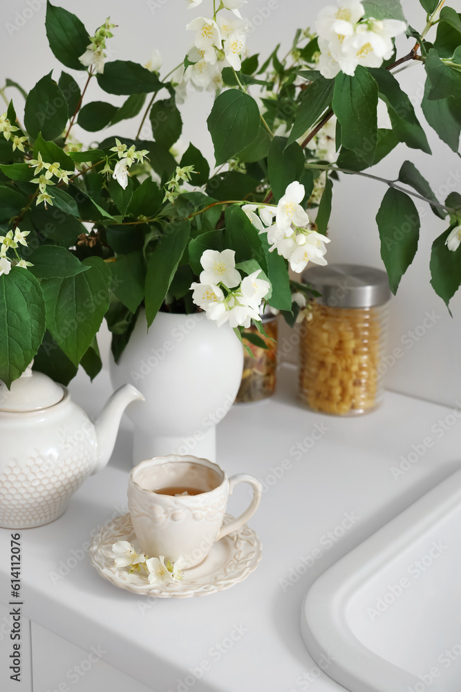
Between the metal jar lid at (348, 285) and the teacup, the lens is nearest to the teacup.
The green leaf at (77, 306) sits 92.2 centimetres from the camera.
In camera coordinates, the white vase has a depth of 102.4 centimetres.
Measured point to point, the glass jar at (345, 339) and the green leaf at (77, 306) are 42.1 centimetres apart.
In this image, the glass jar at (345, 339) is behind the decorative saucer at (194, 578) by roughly 32.9 centimetres.
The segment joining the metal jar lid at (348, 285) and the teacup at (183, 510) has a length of 42.0 centimetres.
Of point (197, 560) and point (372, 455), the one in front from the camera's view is point (197, 560).
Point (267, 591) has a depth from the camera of 91.3 centimetres.
